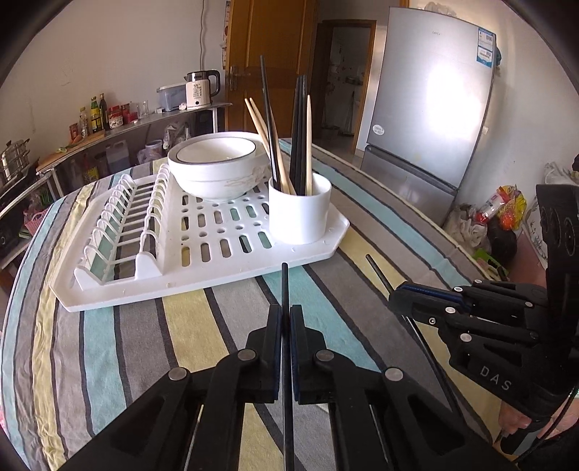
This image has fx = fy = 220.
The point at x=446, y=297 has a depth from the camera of 12.2 cm.
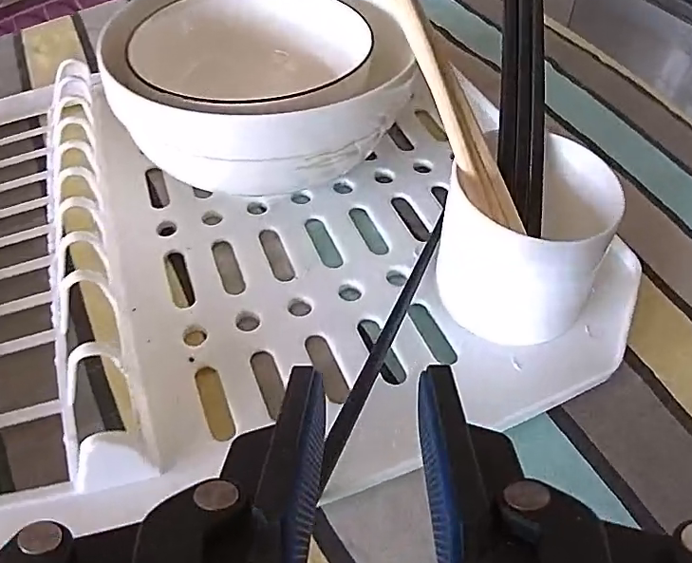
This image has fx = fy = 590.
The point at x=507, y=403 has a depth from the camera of 21.2 cm.
